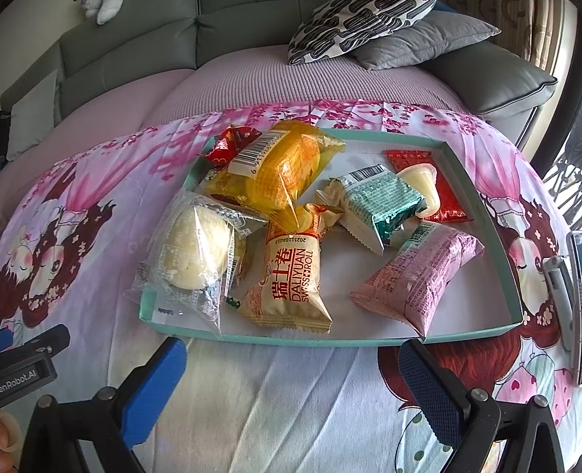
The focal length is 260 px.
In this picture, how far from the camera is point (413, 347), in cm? Approximately 8.9 centimeters.
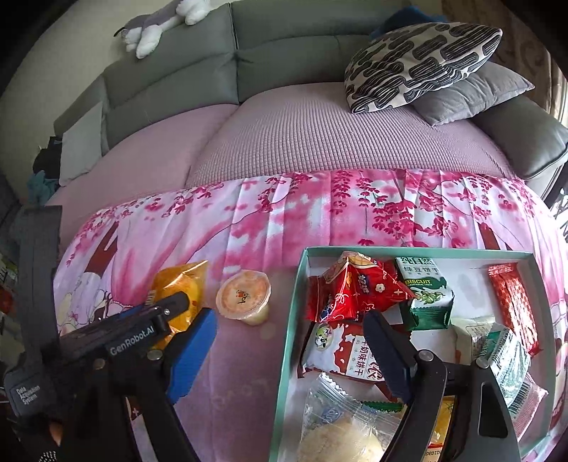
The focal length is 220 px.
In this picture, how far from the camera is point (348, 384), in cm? Approximately 14.4 centimeters.
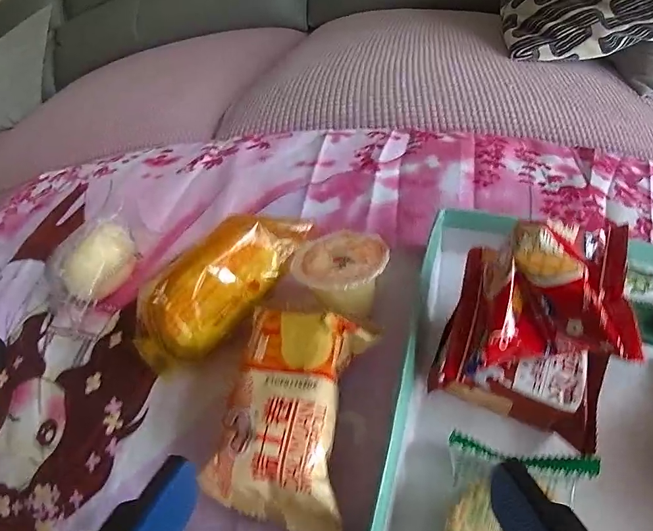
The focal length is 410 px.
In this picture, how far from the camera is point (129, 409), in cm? Approximately 19.2 centimeters.
